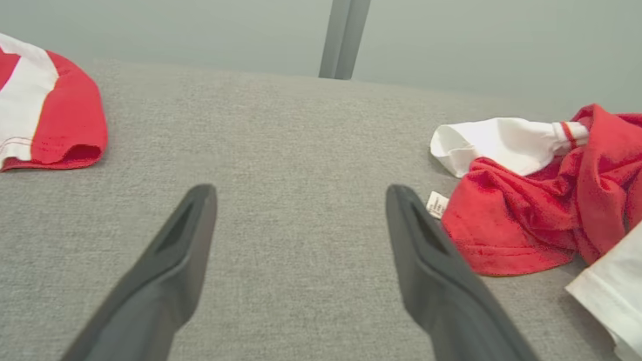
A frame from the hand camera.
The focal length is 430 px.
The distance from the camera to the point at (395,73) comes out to 85.0 cm.
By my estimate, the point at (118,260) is 21.6 cm from the camera.
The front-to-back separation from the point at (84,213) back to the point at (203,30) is 47.7 cm.
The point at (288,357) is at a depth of 19.7 cm.
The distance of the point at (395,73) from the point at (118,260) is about 72.8 cm.
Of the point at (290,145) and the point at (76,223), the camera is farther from the point at (290,145).
